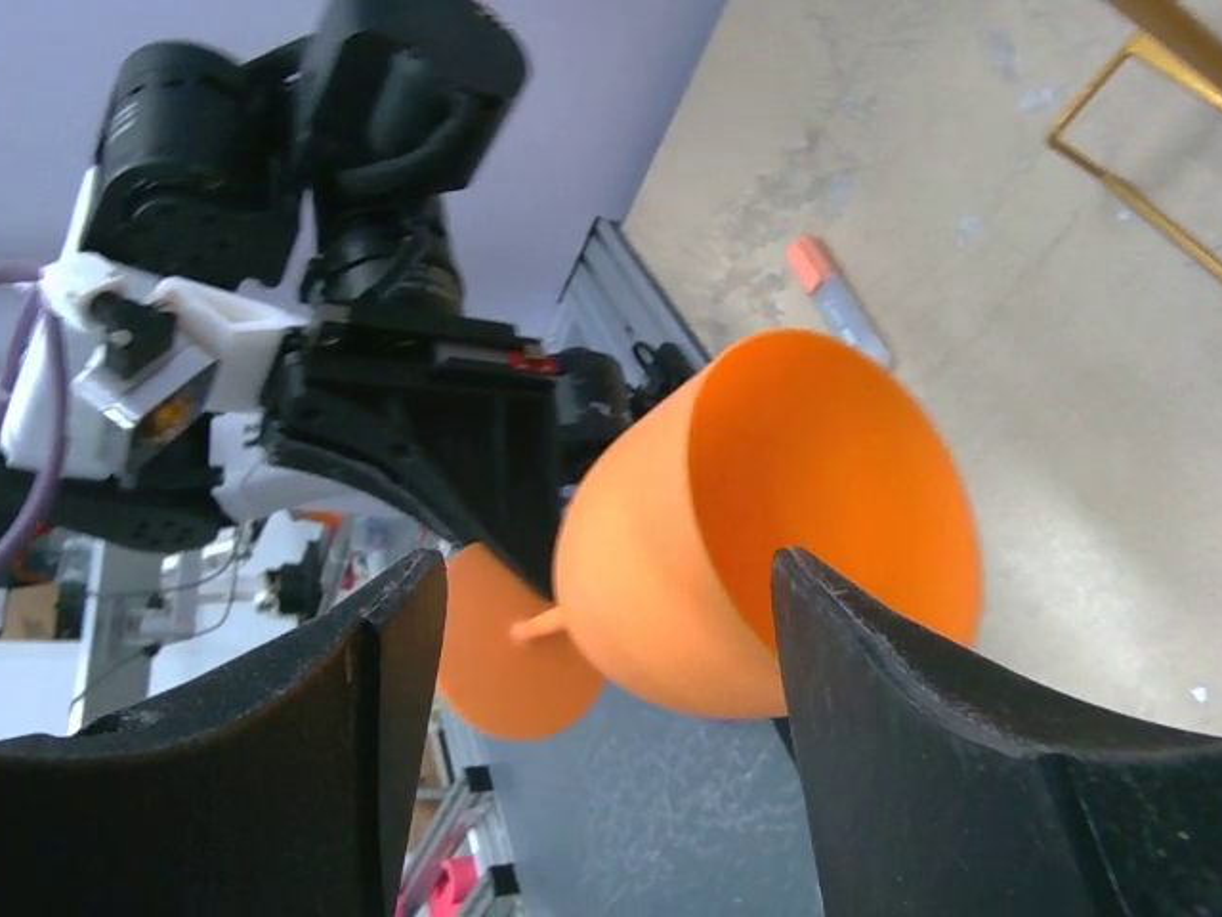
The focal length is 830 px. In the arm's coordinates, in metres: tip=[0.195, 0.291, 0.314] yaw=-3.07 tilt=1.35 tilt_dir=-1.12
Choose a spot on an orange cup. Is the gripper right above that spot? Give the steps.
Orange cup: at (789, 457)
Spot straight below the gripper: (714, 565)
Gap right in the image: about -0.023 m, after correcting for the viewing angle (in raw pixels, the point is right of the landing spot)
Gap up in the image: about 0.033 m
Image right, in the arm's axes = (cos(yaw), sin(yaw)) = (cos(-3.07), sin(-3.07)) = (-0.997, -0.072)
Image up, in the arm's axes = (-sin(yaw), cos(yaw)) = (0.072, -0.997)
Move = gap right * image right + gap up * image up = -0.023 * (-0.997, -0.072) + 0.033 * (0.072, -0.997) = (0.025, -0.031) m
Goal = tip + move = (0.195, 0.291) + (0.025, -0.031) = (0.220, 0.260) m
Distance to move = sqrt(0.025^2 + (-0.031)^2) = 0.040 m
Lined up (within 0.02 m)? 0.040 >= 0.02, so no
